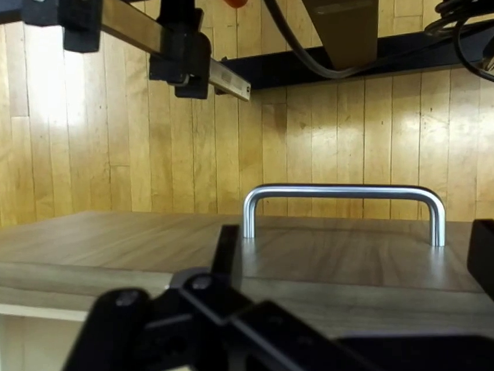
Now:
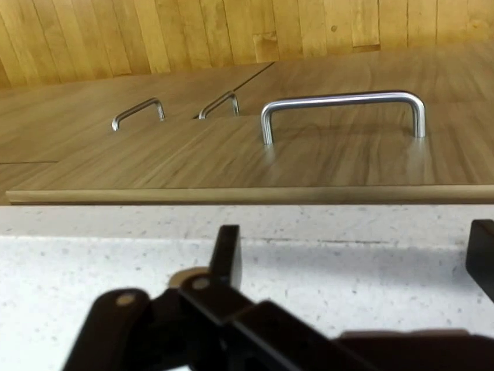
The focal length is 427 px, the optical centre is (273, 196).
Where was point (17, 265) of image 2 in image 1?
out of view
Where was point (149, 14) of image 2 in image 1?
[142, 201]
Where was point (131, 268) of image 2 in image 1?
out of view
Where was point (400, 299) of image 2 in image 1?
out of view
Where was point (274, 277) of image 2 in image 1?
out of view
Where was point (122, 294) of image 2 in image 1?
on the gripper
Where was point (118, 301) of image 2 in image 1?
on the gripper
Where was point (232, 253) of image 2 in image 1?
on the gripper
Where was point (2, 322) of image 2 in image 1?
out of view
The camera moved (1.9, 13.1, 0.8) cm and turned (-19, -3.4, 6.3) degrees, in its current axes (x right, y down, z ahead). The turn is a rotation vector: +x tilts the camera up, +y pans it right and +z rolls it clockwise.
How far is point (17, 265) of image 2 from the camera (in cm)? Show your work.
Same point in image 1: out of view, so can't triangulate
Depth by eye ≈ 24.0 cm
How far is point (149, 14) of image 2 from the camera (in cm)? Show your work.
Same point in image 1: (142, 201)
Lens distortion: small
With the camera's turn undone = (142, 201) rotated by (19, 3.4, -6.3) degrees = (157, 70)
Disparity in y = 70 − 14 = 56 px
Pixels from centre = 70 − 196 = -126 px
Depth = (focal length × move down − pixels from centre × move ahead) / disparity = (427 × 13.1 − (-126) × 0.8) / 56 = (5593.7 − (-100.8)) / 56 = 5694.5 / 56 = 101.7 cm
